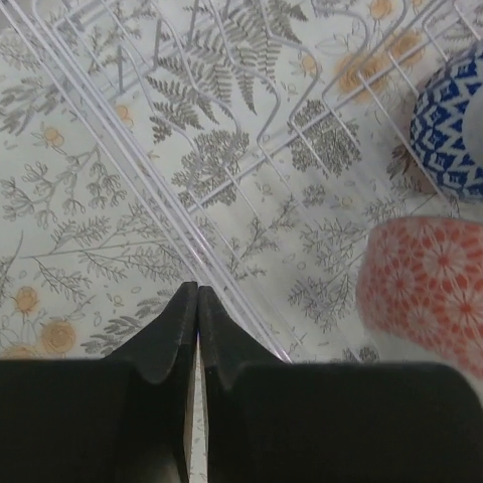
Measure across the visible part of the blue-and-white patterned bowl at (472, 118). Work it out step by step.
Real size ≈ 9.7 cm
Edge pixels: (470, 48), (470, 199)
Size in the image = 199 - 48 = 151 px
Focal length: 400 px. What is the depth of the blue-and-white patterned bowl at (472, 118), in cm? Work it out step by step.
Depth = focal length * real size / size in the image = 400 * 9.7 / 151 = 25.7 cm
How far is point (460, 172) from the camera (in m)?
0.255
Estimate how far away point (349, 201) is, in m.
0.310
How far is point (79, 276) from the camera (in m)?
0.314
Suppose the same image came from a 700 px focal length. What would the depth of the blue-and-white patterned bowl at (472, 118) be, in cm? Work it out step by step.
Depth = focal length * real size / size in the image = 700 * 9.7 / 151 = 45.0 cm
